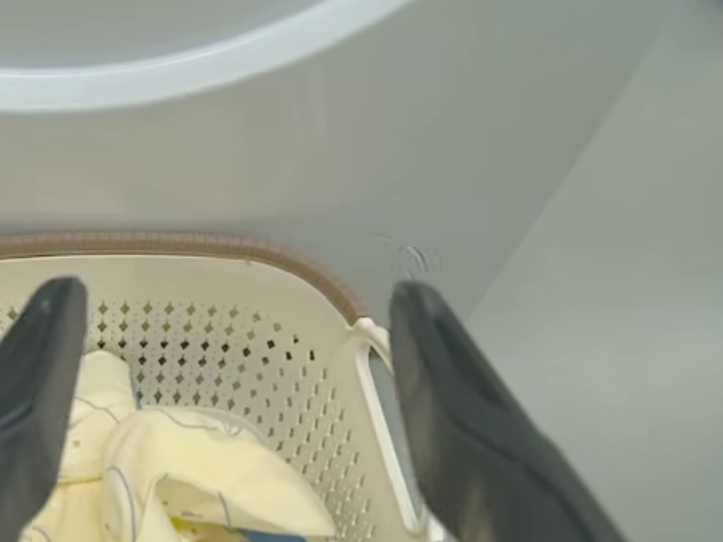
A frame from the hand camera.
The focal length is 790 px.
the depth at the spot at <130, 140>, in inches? roughly 13.6 inches
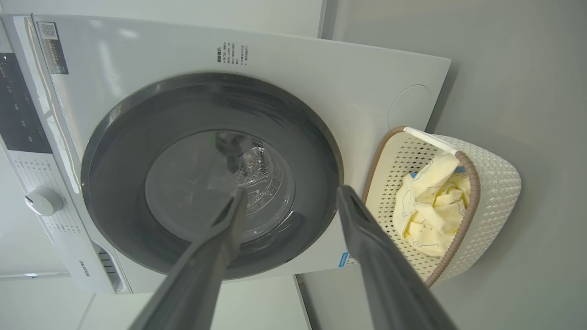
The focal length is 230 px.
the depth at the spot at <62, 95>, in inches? roughly 12.3 inches
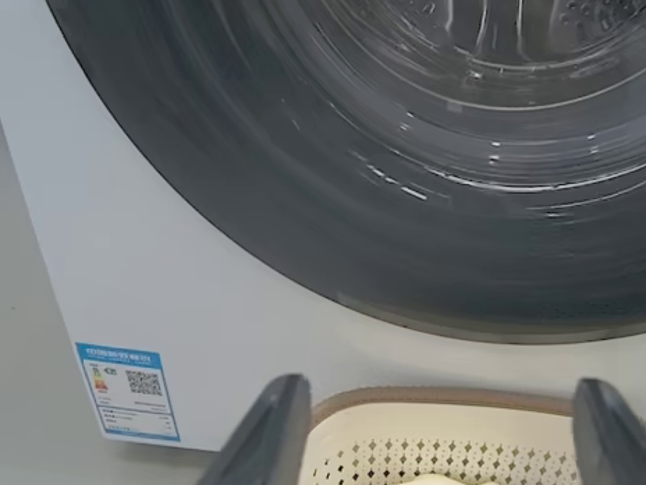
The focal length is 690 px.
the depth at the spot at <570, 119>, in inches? roughly 15.3 inches
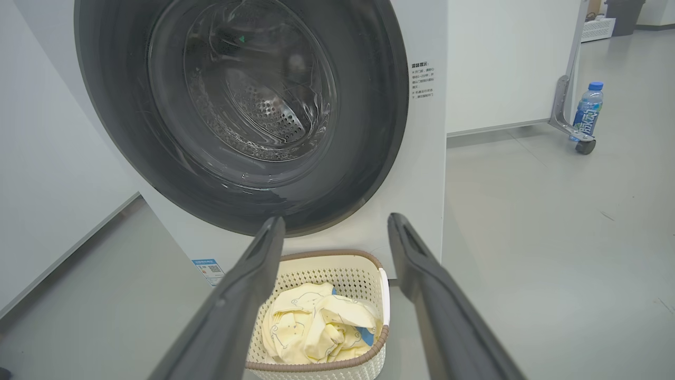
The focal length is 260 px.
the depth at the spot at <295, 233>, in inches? roughly 19.0 inches
